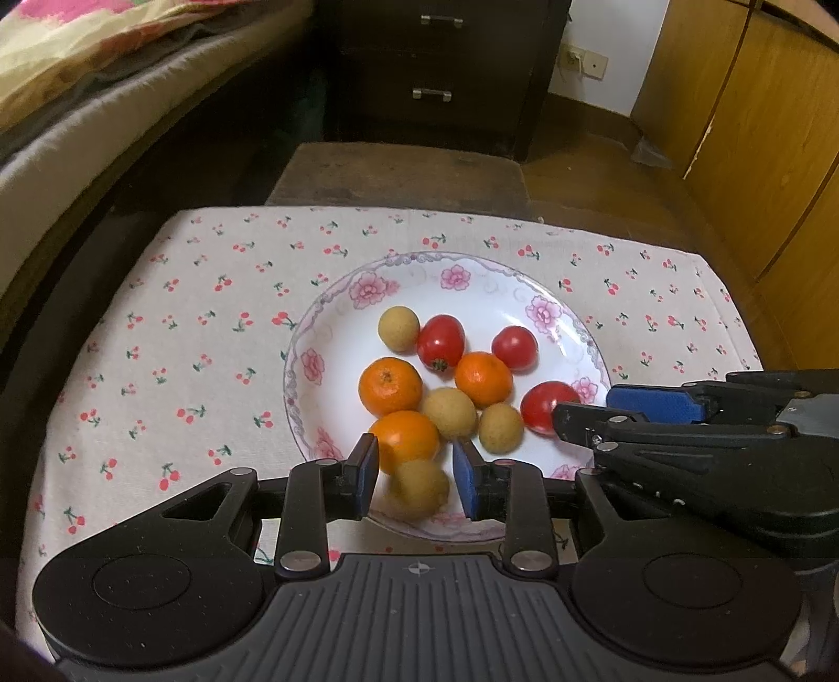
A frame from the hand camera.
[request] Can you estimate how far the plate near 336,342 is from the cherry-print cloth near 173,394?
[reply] around 114 mm
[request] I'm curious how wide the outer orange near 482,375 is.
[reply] around 34 mm
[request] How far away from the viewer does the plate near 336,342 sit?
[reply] around 232 mm
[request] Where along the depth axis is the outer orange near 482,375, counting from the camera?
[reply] around 215 mm
